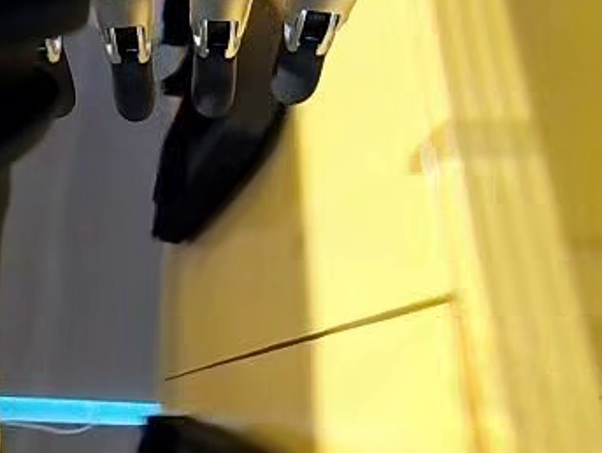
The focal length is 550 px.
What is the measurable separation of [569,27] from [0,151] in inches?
22.95

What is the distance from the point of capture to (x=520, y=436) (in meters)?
0.187

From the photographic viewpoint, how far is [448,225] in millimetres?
209

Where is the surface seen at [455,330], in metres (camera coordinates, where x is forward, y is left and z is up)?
(0.200, -0.049, -0.034)

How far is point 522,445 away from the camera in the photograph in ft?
0.612

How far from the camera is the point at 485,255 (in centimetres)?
20.3

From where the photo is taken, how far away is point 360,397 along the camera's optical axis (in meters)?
0.243

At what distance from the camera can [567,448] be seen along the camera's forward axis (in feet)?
0.640

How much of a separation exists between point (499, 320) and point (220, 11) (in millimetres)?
131

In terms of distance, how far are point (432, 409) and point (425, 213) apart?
69 millimetres

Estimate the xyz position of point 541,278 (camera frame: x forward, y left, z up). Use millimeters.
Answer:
(211, -79, -17)

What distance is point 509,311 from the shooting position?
7.88 inches

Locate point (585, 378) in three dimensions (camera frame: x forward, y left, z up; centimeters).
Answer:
(20.8, -9.1, -4.9)

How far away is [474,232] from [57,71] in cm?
15.1

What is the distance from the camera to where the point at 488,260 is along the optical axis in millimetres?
203

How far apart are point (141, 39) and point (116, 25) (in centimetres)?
1.0

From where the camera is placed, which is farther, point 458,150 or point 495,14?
point 495,14

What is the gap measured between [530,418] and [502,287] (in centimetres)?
4.1

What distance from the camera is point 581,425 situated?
7.92 inches
